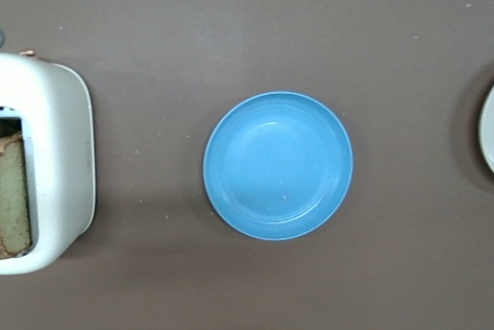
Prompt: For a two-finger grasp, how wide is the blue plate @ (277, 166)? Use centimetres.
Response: 20.0 centimetres

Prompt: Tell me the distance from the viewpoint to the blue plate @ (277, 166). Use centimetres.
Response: 55.0 centimetres

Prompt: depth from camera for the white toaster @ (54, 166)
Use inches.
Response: 15.8 inches

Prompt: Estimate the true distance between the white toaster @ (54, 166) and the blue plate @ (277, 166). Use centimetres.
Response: 29.5 centimetres

